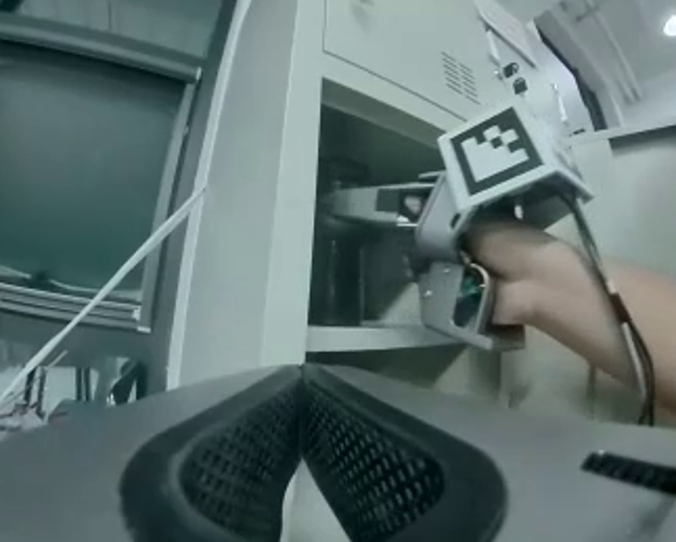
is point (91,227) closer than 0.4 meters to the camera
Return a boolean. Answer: False
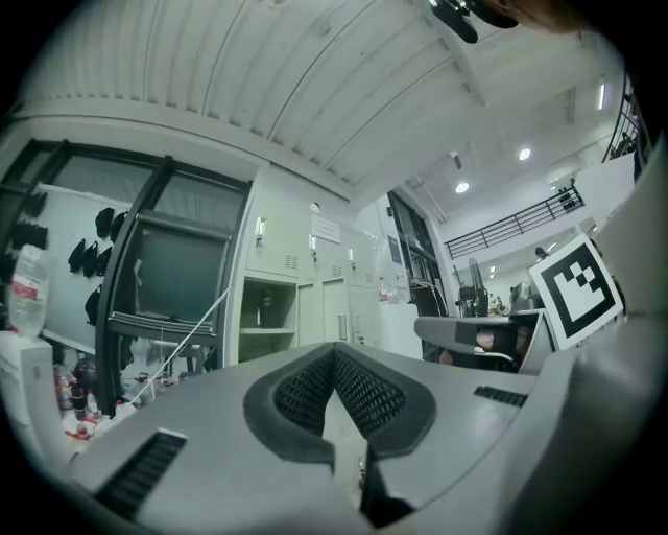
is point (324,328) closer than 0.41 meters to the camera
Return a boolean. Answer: False
